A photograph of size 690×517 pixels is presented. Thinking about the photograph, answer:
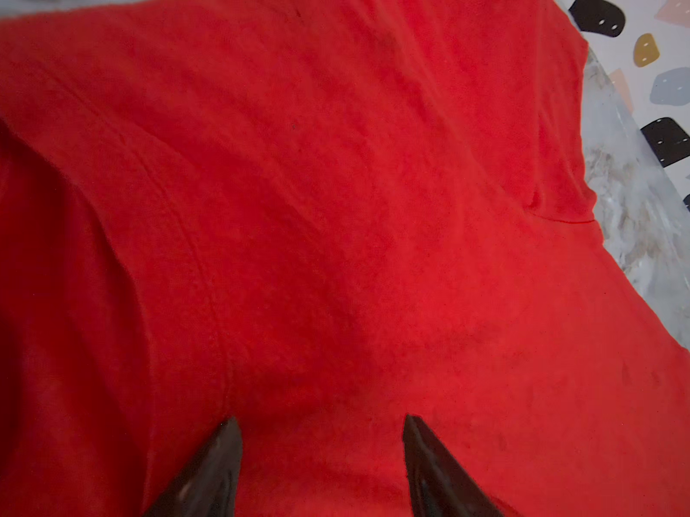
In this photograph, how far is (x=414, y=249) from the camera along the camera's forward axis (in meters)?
0.14

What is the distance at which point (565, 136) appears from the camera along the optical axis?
0.749ft

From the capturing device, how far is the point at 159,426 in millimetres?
84

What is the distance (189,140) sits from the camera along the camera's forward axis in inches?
3.92

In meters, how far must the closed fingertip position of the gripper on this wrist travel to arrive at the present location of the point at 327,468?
0.03

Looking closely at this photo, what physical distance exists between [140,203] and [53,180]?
0.076ft

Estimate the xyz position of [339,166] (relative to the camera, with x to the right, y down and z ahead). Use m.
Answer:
(-0.003, -0.037, 0.129)

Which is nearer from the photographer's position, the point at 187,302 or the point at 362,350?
the point at 187,302

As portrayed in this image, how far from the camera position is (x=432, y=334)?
0.14m

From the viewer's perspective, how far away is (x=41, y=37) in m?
0.08

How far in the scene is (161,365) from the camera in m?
0.09

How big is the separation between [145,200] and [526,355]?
0.673 feet

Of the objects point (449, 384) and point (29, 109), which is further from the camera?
point (449, 384)

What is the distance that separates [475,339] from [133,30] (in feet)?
0.62

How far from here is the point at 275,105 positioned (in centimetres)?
11.9

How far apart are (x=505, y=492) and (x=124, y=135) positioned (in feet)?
0.75

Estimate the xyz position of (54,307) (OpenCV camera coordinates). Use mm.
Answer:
(-85, 13, 78)

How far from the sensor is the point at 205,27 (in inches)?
4.24

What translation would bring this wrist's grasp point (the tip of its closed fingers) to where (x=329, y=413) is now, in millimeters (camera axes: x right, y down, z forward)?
(2, 2, 20)

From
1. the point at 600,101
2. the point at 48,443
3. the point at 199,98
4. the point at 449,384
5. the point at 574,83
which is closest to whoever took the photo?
the point at 48,443

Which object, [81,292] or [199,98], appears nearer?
[81,292]

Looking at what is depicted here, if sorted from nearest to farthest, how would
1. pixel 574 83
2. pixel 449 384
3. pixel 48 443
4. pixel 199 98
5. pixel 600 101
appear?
pixel 48 443 < pixel 199 98 < pixel 449 384 < pixel 574 83 < pixel 600 101

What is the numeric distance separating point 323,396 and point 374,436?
0.03 m

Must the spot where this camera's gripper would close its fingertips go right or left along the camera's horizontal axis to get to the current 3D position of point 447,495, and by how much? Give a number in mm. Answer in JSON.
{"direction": "right", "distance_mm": 30}

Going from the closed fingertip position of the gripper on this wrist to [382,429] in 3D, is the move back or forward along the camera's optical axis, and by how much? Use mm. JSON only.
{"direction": "forward", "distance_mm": 30}

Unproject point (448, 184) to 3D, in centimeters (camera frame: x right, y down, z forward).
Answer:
(5.4, -3.6, 16.0)

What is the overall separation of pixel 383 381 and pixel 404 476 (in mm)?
39
